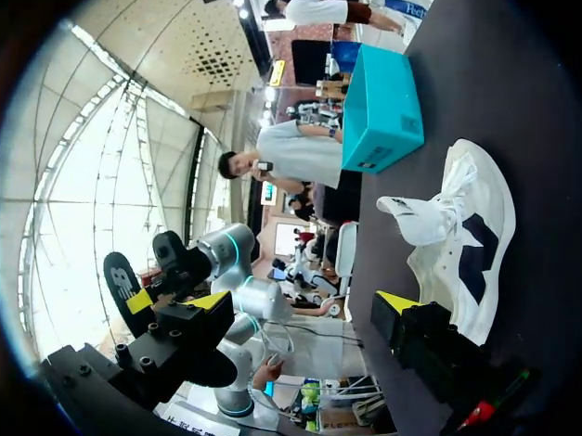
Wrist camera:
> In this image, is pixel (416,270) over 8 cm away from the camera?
Yes.
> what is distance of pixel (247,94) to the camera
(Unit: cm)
544.8 cm.
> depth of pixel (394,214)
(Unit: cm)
16.2 cm.
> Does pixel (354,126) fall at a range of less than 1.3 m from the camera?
Yes.
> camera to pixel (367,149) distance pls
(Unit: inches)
18.1 in.
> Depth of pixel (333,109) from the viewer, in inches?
159.8 in.
